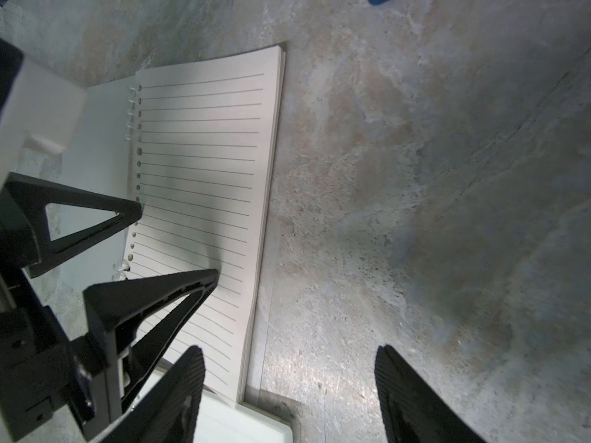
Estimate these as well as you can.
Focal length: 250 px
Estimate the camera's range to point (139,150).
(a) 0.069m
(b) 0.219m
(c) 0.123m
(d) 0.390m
(b)
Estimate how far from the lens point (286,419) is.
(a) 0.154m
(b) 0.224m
(a)
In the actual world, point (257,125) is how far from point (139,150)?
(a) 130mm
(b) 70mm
(a)
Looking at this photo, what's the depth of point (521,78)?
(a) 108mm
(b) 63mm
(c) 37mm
(a)
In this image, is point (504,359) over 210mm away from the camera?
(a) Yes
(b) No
(b)
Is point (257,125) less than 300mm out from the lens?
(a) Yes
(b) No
(a)
